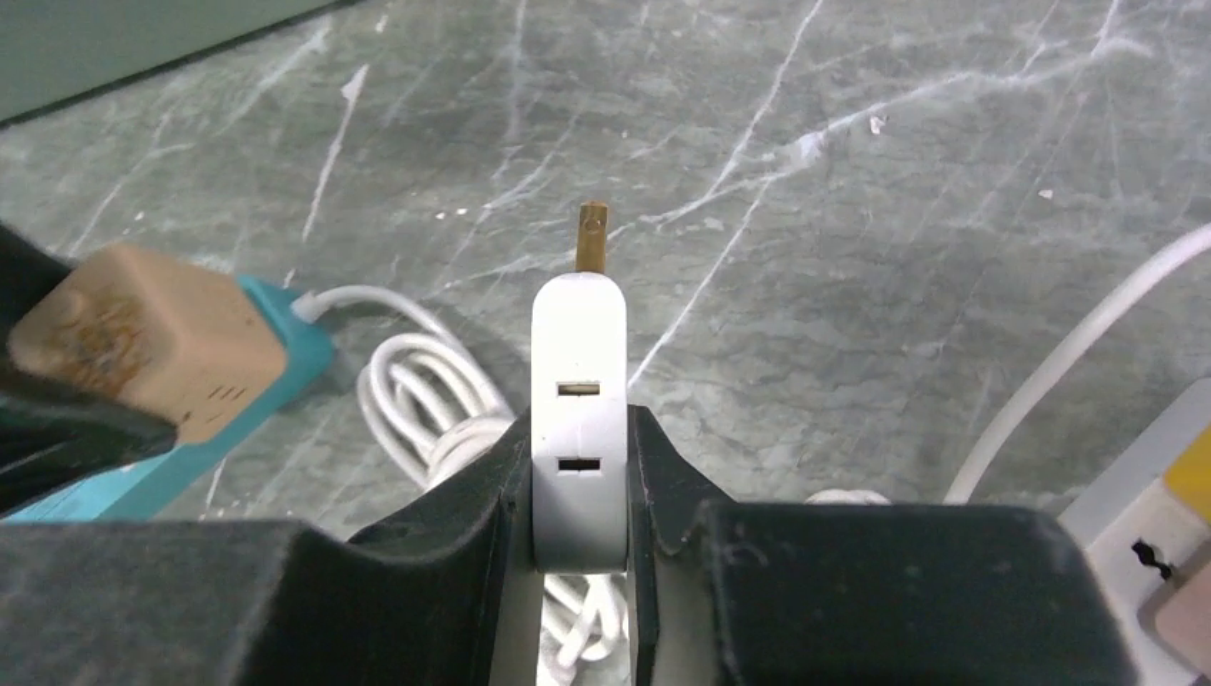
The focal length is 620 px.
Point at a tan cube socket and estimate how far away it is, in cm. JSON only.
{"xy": [149, 332], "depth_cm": 21.2}
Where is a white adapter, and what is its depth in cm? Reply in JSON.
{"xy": [577, 327], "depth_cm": 10.7}
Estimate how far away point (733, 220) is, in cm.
28.1
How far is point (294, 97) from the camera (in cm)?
32.9
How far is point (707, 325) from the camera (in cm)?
27.5
